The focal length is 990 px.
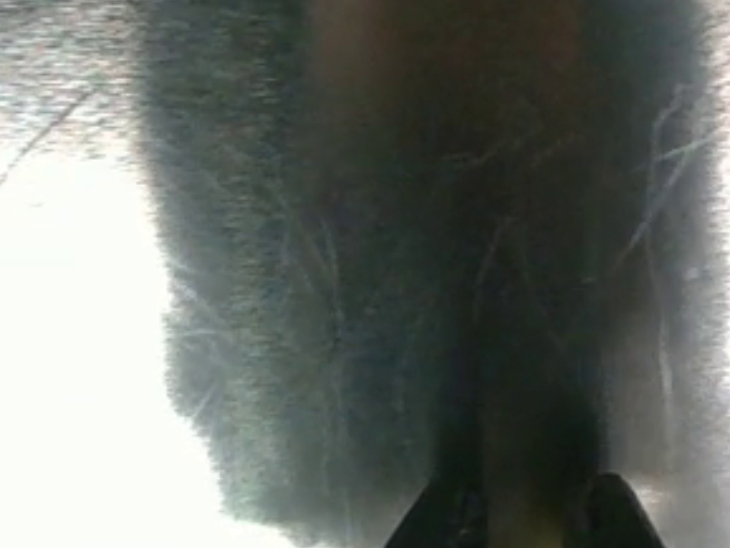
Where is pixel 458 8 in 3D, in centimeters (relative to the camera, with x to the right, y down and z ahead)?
(0.8, -2.2, 8.2)

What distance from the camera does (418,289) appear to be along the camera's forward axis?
3.62 inches

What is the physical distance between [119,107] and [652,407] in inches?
2.22

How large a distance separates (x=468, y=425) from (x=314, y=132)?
3.2cm

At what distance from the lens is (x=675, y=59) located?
0.083 meters

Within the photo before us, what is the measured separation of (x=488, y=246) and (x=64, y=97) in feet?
0.127

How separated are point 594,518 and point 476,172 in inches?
1.22

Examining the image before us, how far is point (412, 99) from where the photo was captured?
0.085 meters

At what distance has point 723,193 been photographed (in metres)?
0.087

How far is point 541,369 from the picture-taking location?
0.094 metres

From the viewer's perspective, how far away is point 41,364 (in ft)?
0.318

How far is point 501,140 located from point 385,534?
0.138ft

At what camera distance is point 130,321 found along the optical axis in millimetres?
95

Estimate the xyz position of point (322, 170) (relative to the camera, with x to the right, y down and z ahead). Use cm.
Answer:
(-0.4, -0.9, 8.8)

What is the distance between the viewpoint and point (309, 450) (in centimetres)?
9.9

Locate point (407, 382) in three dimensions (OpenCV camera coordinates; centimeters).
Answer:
(0.4, 1.0, 9.5)

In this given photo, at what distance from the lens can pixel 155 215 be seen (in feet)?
0.297

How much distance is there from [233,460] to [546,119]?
1.75 inches
